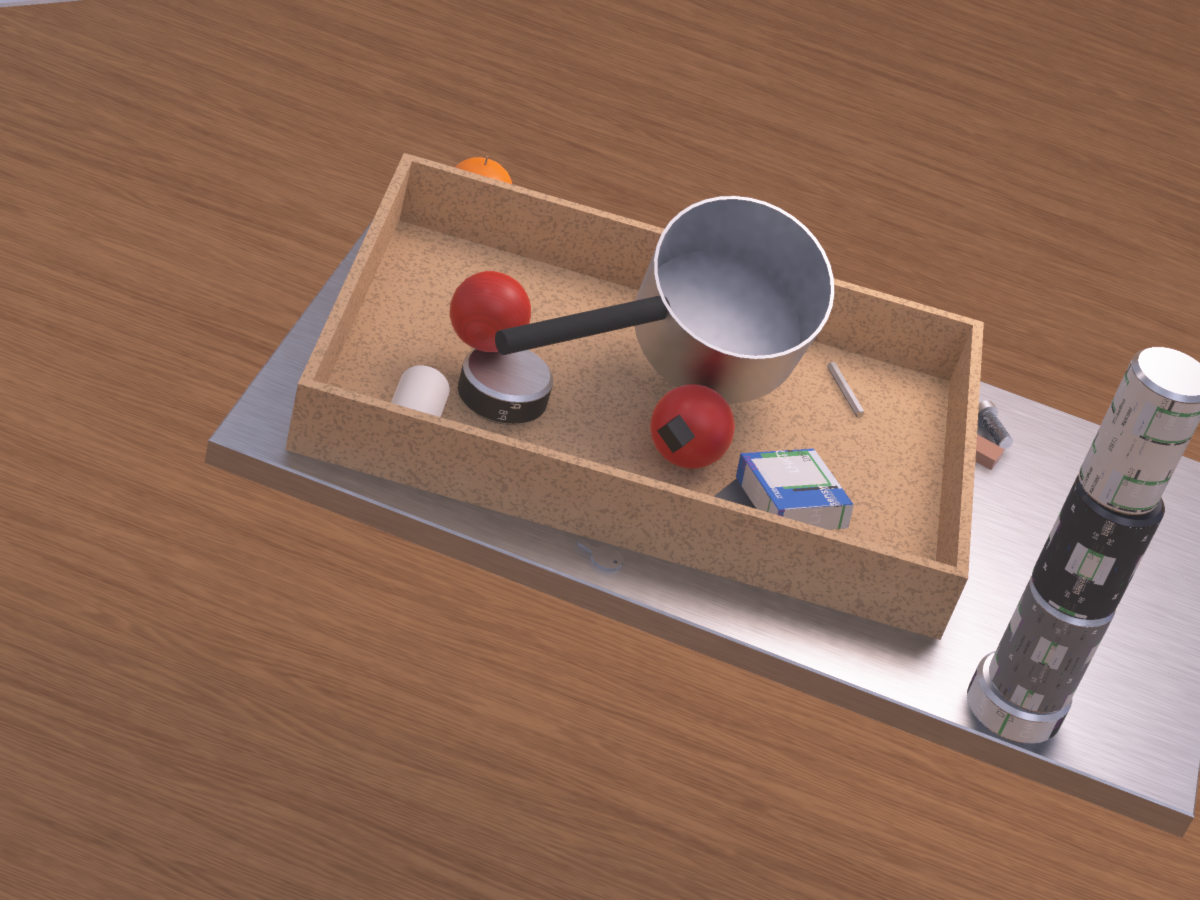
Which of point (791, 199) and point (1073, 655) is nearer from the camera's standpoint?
point (1073, 655)

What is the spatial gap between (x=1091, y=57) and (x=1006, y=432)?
2409 millimetres

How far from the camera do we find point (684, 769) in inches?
110.77

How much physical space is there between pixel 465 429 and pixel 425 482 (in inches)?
2.75

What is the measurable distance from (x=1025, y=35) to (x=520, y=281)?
245.8cm

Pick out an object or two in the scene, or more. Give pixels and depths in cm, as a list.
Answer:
- block (676,433): 209.1 cm
- box (795,487): 207.7 cm

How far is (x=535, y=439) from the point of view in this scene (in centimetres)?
214.3

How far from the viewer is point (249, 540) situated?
294.3 cm

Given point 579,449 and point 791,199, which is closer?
point 579,449

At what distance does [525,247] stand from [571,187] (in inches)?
55.14

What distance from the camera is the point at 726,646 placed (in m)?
2.009

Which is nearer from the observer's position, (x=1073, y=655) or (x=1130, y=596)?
(x=1073, y=655)

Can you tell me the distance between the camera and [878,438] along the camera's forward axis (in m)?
2.267

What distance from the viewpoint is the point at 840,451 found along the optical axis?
2.237m

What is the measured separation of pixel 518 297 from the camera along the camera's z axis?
2.131m

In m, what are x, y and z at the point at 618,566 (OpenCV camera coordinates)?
(0.016, 0.101, 2.034)

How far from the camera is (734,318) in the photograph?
222.3cm

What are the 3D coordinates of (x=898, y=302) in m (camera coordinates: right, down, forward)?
(0.296, -0.146, 2.325)
